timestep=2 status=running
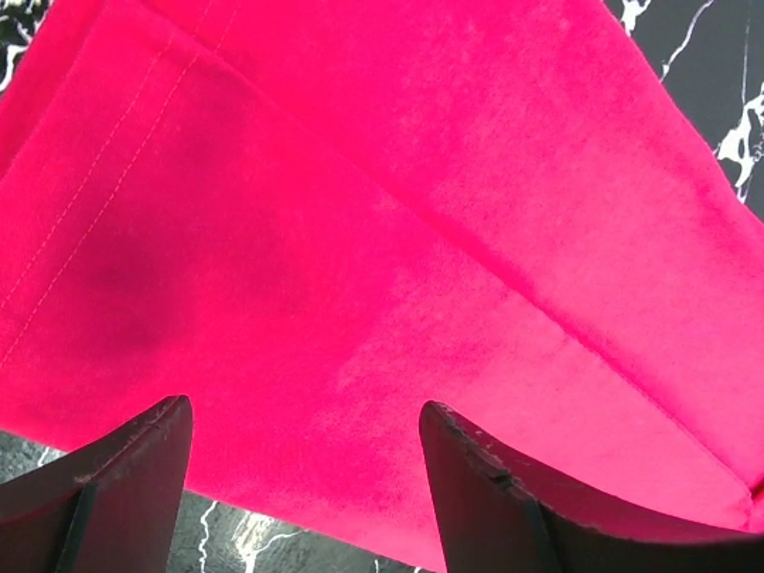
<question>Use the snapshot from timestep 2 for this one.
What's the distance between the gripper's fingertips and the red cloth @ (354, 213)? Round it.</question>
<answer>About 7cm</answer>
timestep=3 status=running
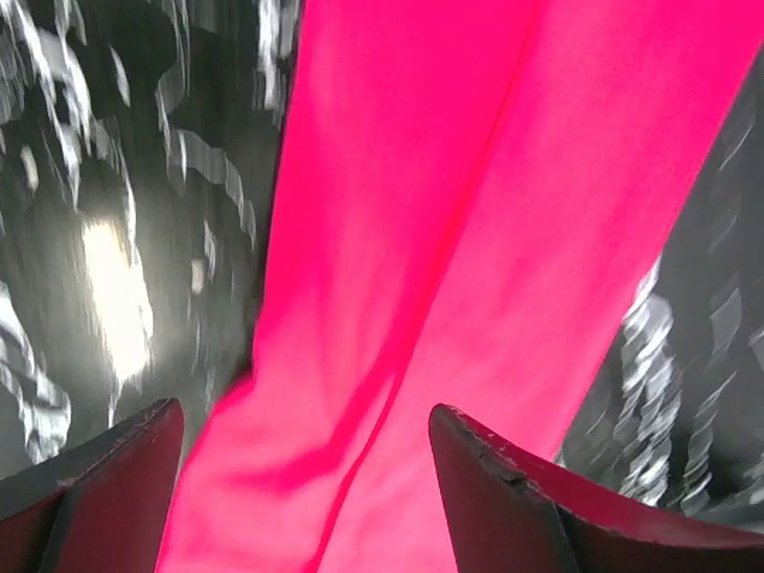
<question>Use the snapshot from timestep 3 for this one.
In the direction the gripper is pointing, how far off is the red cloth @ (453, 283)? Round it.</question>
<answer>About 13cm</answer>
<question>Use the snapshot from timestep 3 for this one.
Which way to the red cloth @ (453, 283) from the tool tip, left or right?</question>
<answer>Right</answer>
